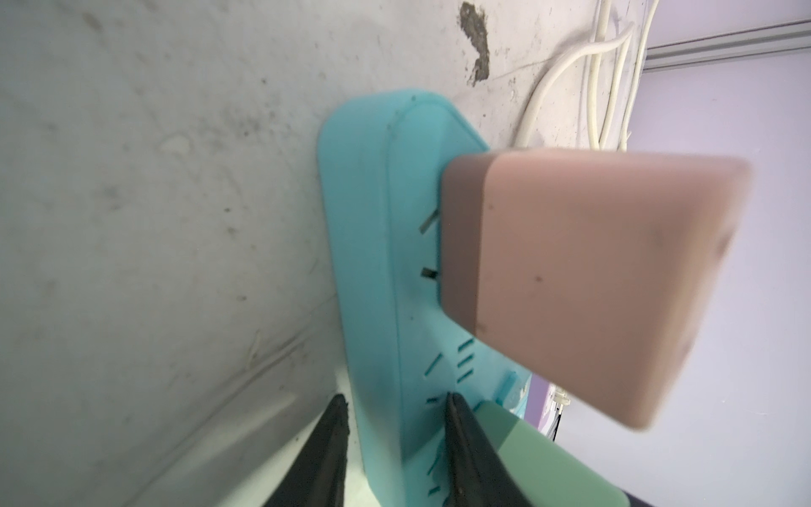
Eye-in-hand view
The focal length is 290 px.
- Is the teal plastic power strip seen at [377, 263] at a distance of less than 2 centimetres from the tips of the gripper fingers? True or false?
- false
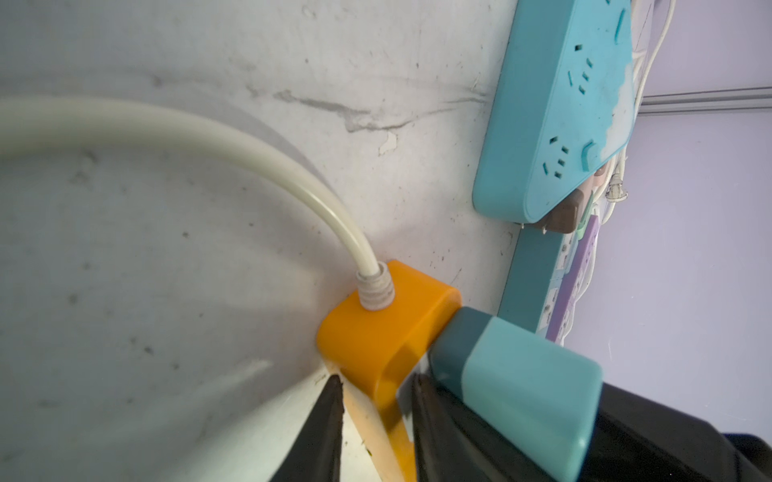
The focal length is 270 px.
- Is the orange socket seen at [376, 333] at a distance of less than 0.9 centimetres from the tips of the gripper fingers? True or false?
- false
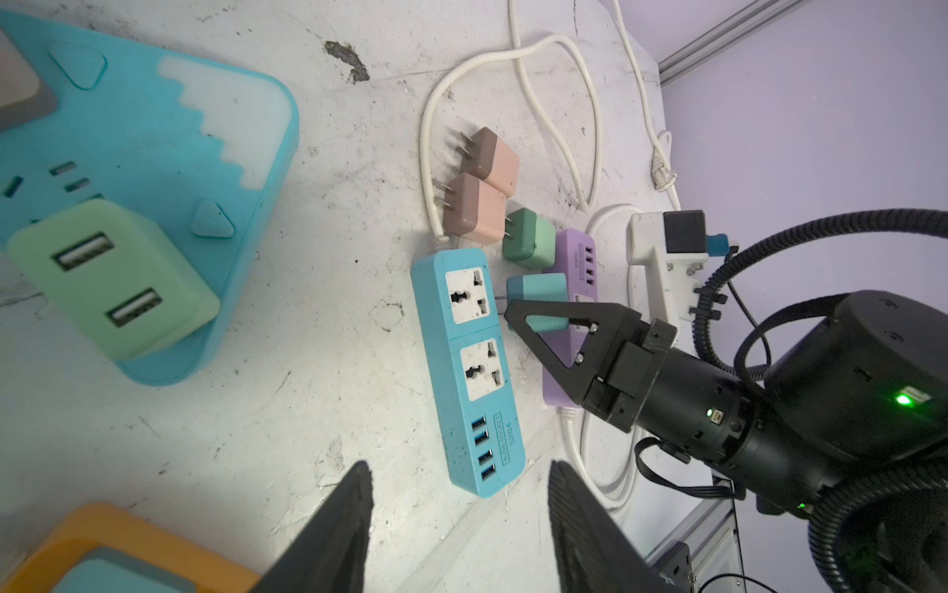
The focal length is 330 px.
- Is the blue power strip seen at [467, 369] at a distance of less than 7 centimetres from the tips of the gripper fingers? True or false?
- false
